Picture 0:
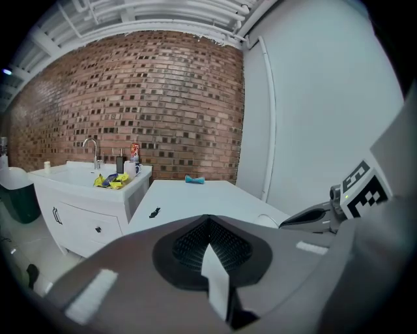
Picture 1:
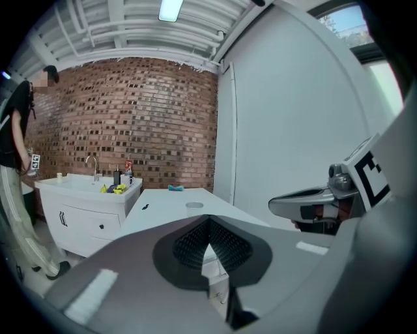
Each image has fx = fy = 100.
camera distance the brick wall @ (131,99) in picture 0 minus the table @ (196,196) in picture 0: 131 millimetres
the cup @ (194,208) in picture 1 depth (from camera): 370 millimetres
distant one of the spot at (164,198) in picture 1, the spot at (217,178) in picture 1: The spot at (217,178) in picture 1
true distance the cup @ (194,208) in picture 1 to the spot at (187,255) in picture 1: 326 millimetres
